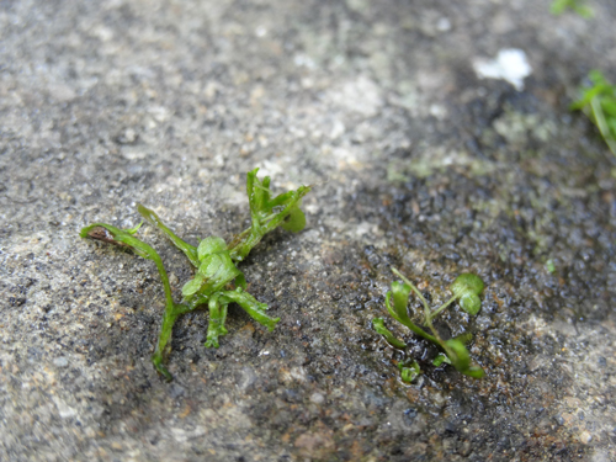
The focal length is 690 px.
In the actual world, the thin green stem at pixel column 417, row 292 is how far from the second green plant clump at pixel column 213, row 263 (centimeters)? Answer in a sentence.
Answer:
The distance is about 1.8cm.
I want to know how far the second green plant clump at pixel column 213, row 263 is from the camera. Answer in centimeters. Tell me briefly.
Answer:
5.9cm from the camera.
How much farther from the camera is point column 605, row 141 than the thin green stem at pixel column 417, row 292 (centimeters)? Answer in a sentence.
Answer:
Point column 605, row 141 is farther by 2.1cm.
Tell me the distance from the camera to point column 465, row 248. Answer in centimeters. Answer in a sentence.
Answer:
The depth is 6.8cm.
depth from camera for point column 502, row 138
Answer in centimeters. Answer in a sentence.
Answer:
I'd estimate 7.7cm.
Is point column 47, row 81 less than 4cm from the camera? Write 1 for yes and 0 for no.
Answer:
0
